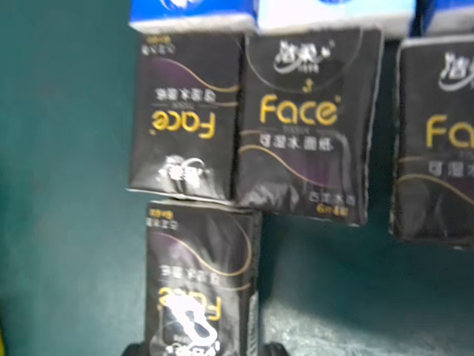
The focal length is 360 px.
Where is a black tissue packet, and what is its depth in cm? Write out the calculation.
Position in the image: (200, 238)
Edges: (146, 292), (257, 295)
Apparent size = √((257 − 146)² + (295 − 292)²) = 111 px
Actual size ≈ 4.4 cm
Distance from the camera = focal length × actual size ÷ apparent size = 360 × 4.4 ÷ 111 = 14.3 cm
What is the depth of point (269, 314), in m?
0.151
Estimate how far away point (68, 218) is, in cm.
18.6
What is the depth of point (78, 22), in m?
0.187
